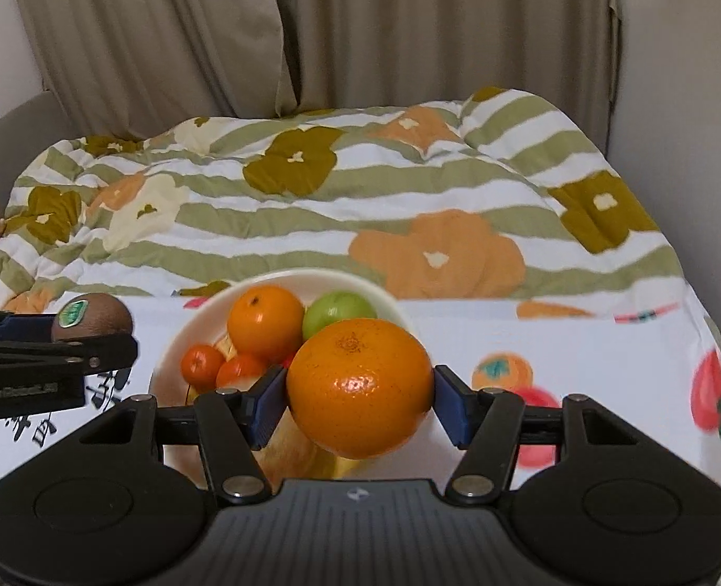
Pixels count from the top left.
[request] Length of the straight line joining the round glossy orange at (360, 388) and the surface at (42, 111) in millimetres?
[reply] 1788 mm.
[request] How far away does the round glossy orange at (360, 388) sit from the point where this was shot in millimetres?
[reply] 119 mm.
[request] Distance of the surface at (370, 31) from the lens in millimetres?
[reply] 1008 mm.
[request] Out of the surface at (463, 355) and the surface at (98, 87), which is closer in?
[reply] The surface at (463, 355).
